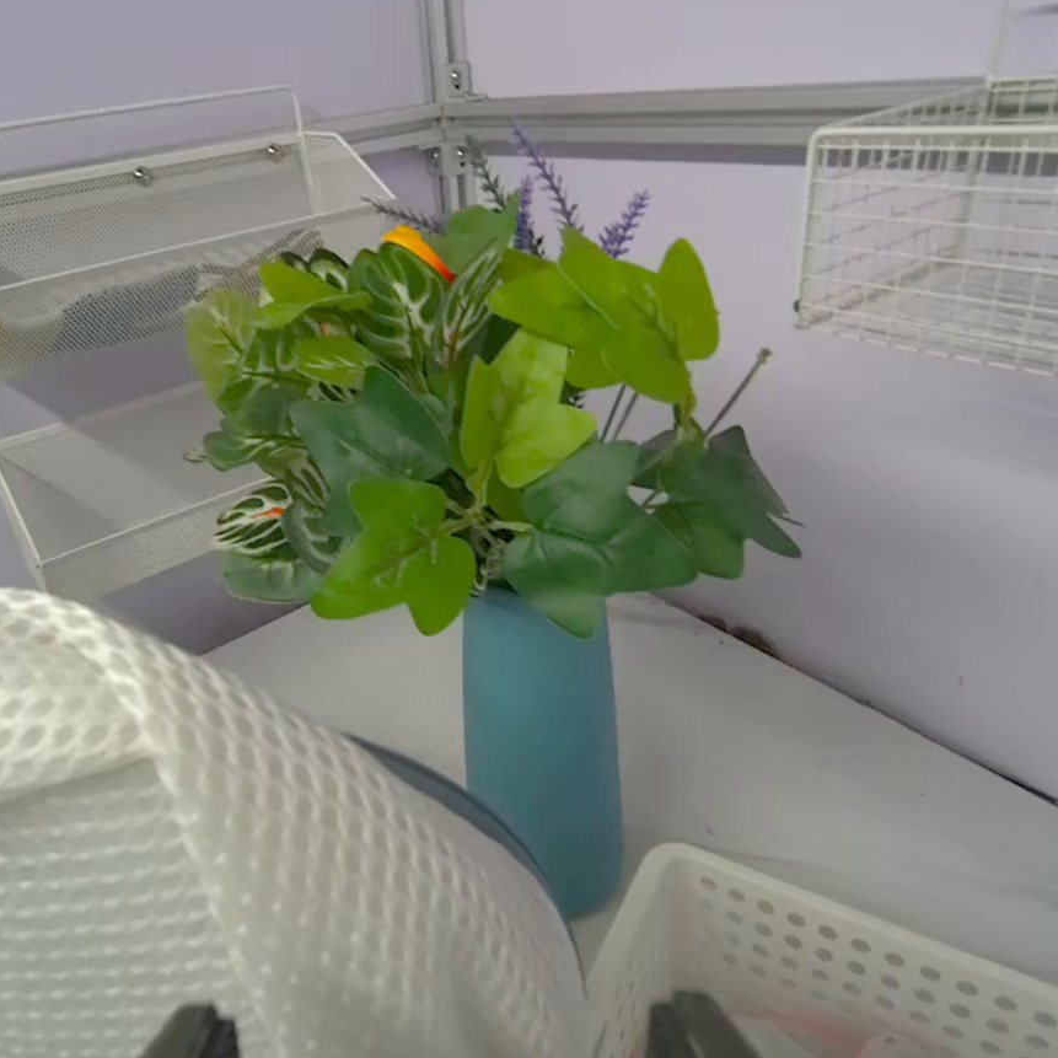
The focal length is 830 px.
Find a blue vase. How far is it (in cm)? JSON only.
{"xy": [542, 737], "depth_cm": 44.5}
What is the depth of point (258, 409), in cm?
34.7
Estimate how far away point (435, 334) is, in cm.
35.1
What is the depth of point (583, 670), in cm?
43.6
